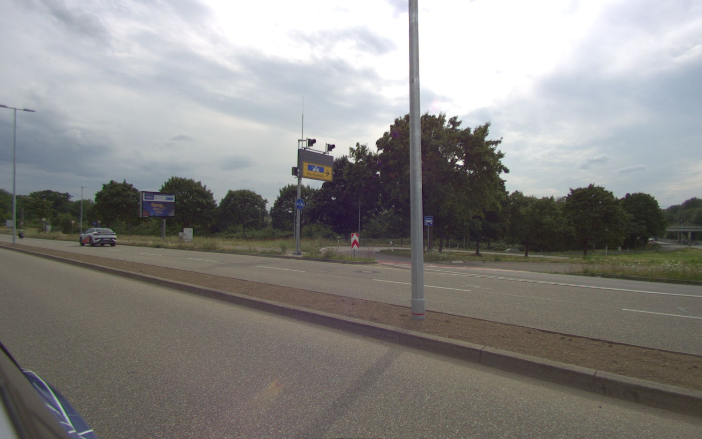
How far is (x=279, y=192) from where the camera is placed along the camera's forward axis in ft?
256

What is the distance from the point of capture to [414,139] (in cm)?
515

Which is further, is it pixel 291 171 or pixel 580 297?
pixel 291 171

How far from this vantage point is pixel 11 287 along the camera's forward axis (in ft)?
32.2

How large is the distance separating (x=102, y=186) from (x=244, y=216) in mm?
28862

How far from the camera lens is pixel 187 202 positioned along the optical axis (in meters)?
70.7

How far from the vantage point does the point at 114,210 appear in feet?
232

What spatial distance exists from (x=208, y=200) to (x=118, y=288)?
68.0 metres

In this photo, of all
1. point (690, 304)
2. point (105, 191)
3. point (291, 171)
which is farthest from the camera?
point (105, 191)

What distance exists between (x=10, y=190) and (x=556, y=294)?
3587cm

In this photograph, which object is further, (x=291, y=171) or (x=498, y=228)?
(x=498, y=228)

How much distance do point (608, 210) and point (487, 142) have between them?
4203 centimetres

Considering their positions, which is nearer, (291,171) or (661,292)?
(661,292)

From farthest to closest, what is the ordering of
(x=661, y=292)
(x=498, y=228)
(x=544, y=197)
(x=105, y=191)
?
1. (x=105, y=191)
2. (x=544, y=197)
3. (x=498, y=228)
4. (x=661, y=292)

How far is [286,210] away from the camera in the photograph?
3119 inches

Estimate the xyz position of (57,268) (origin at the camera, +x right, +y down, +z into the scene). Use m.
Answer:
(-11.49, 1.94, 14.56)

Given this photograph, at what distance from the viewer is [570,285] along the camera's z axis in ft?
35.5

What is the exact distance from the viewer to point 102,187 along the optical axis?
7233cm

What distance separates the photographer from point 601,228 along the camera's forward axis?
197 feet

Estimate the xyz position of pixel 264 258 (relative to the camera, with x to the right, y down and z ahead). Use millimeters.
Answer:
(-4668, 2241, 21082)

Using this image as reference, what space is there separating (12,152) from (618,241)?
3061 inches

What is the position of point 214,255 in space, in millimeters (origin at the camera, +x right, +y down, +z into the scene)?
(-8849, 2405, 24596)

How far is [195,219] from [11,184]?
44.3 meters
